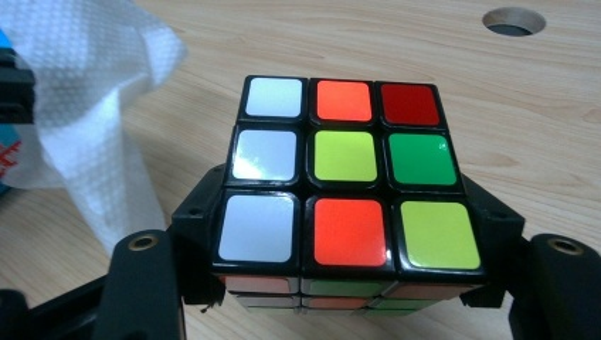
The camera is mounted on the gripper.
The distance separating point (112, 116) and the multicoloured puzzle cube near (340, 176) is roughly 13 cm.
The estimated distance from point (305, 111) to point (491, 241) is 5 cm.
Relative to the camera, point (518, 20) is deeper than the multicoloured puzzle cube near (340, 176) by 22 cm.
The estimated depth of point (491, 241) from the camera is 6 cm.
